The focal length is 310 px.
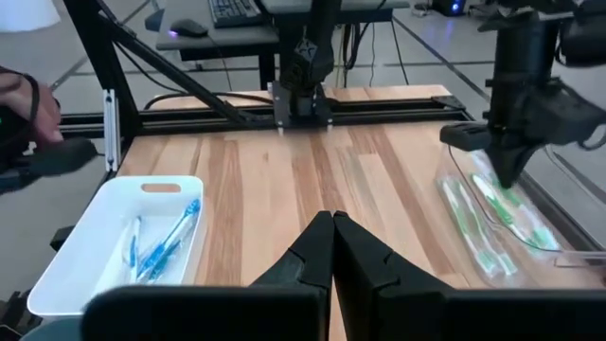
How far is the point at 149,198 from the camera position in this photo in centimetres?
44.9

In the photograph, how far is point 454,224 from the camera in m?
0.480

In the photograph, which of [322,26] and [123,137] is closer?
[322,26]

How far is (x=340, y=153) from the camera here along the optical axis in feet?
2.003

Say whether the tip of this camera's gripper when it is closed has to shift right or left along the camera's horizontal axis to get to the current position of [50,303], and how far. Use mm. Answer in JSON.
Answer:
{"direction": "left", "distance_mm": 270}

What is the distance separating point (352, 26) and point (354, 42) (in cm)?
7.7

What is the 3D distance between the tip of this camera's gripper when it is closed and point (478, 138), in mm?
316

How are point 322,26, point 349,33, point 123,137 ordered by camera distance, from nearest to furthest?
point 322,26
point 123,137
point 349,33

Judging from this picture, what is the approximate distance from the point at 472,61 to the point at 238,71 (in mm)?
2754

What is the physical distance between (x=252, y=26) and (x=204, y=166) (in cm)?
63.8

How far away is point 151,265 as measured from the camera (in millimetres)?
391

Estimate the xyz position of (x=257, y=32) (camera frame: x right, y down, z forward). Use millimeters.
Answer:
(-145, -445, 973)

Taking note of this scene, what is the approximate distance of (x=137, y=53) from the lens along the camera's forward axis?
0.544 m

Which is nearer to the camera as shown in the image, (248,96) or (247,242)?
(247,242)

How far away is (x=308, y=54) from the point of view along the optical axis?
1.827 ft

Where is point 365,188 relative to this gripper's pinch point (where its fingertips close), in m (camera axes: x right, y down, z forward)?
(0.098, 0.010, 0.428)

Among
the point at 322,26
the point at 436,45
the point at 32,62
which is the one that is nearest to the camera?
the point at 322,26

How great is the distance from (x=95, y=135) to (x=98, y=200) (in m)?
0.302

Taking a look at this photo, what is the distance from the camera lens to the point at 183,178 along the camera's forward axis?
1.434 feet

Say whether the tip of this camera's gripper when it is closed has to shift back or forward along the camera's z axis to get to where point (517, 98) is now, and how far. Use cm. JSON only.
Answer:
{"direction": "forward", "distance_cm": 24.4}

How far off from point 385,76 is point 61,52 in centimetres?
317.4

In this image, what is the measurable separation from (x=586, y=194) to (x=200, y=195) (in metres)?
0.638

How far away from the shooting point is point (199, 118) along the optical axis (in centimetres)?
68.7

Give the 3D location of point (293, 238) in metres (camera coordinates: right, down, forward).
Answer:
(-0.014, 0.098, 0.458)

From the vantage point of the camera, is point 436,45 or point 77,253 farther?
point 436,45

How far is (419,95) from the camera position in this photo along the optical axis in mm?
779

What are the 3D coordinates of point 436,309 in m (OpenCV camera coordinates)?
(0.017, 0.017, 0.038)
